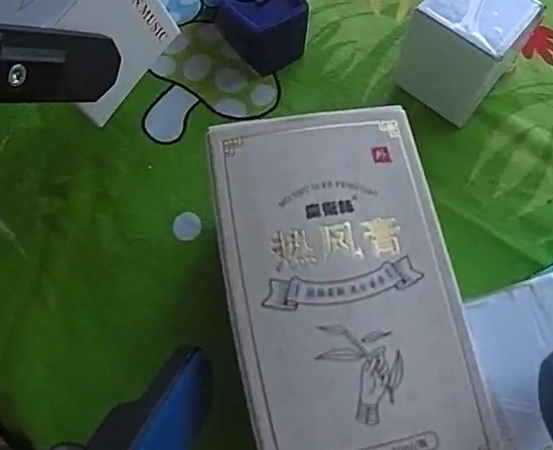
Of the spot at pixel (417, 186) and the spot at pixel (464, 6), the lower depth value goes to the spot at pixel (417, 186).
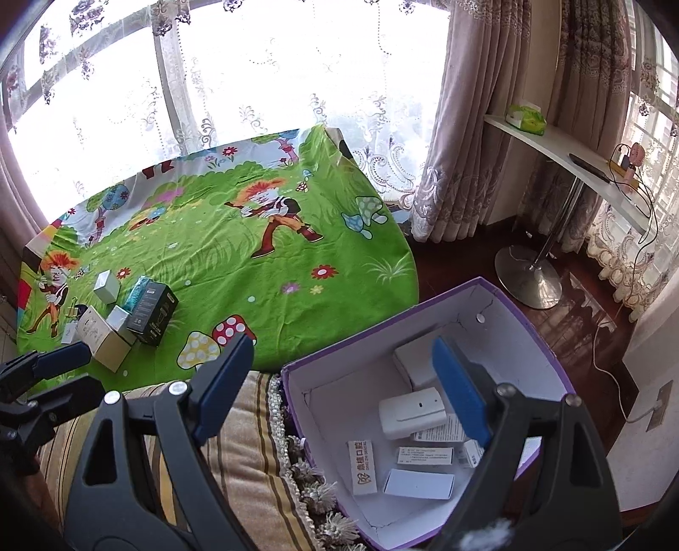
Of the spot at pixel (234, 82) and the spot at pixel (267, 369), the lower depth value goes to the spot at pixel (267, 369).
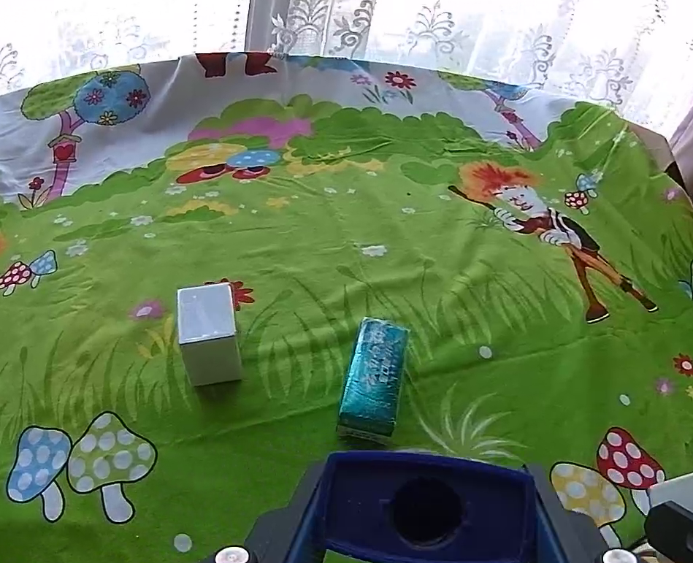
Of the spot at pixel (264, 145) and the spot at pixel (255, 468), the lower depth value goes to the spot at pixel (255, 468).
